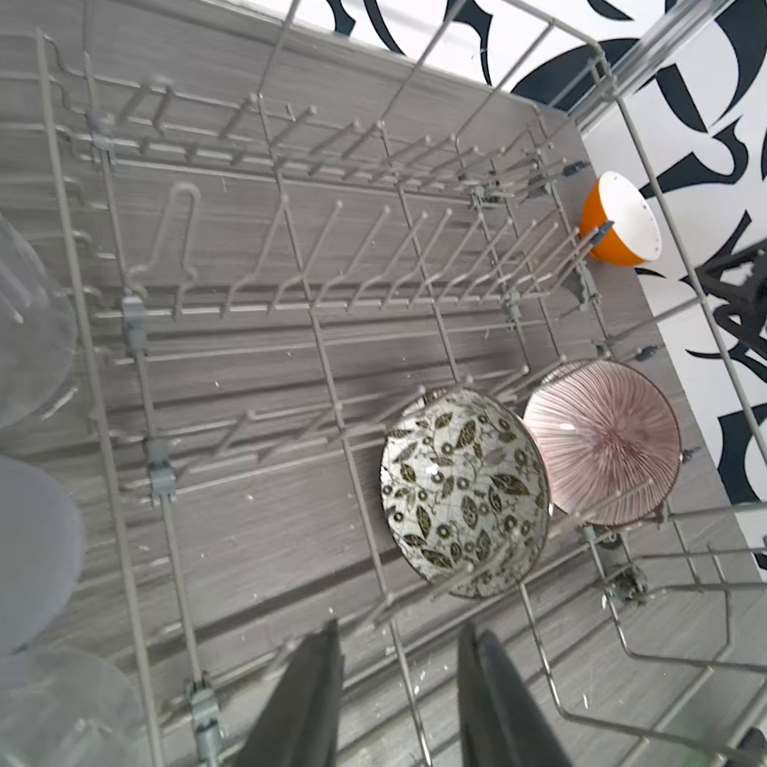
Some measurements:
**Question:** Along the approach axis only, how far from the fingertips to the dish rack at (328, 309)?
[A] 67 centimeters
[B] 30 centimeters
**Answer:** B

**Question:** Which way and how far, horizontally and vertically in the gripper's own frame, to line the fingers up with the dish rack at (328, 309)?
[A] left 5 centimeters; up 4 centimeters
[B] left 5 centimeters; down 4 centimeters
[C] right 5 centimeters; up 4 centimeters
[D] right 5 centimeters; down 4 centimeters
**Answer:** B

